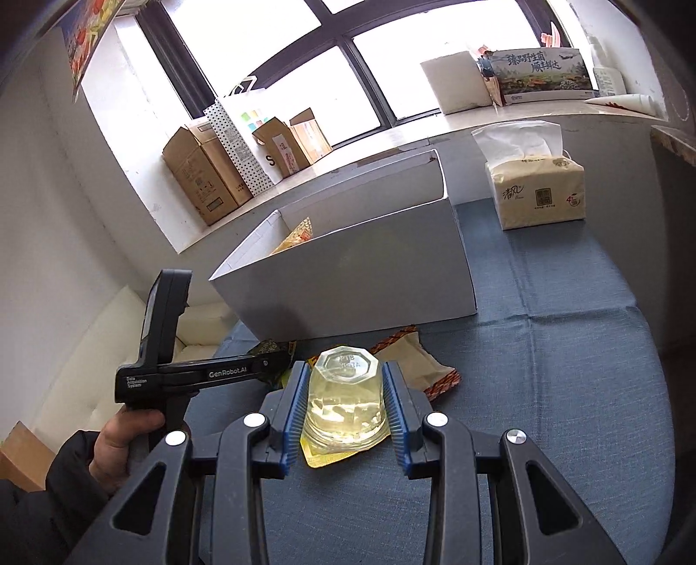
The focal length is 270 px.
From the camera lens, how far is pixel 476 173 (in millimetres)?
374

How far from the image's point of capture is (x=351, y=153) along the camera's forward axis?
0.592m

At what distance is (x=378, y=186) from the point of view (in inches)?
14.48

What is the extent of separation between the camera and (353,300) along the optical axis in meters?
0.262

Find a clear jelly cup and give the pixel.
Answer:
(345, 401)

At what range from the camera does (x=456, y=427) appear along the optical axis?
0.068 m

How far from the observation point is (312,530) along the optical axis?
0.474 ft

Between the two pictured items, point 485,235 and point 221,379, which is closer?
point 221,379

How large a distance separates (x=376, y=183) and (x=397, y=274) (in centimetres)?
20.6

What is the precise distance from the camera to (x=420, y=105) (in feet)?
2.459

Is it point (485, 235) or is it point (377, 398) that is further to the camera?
point (485, 235)

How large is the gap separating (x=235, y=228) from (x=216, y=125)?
17.05 inches

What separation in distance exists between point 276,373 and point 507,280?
0.856ft

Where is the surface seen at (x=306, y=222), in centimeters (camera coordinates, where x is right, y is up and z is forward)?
(-5.1, 10.8, 35.4)

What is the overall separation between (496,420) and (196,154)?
1.032m

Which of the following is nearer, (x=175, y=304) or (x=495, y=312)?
(x=175, y=304)

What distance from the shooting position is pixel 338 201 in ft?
1.321

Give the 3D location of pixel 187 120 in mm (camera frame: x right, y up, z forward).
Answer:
(-740, 860, 893)
